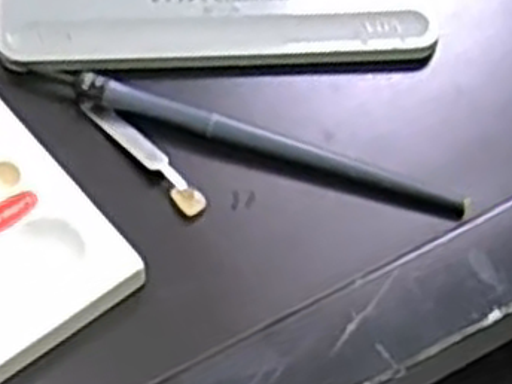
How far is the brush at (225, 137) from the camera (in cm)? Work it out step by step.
Edge pixels: (38, 72), (466, 214)
True size across the view ≈ 14.4 cm
Size in pixels = √((466 - 38)² + (214 - 72)²) = 451 px
Focal length ≈ 1040 px
Depth = focal length × true size / size in pixels = 1040 × 14.4 / 451 = 33.2 cm
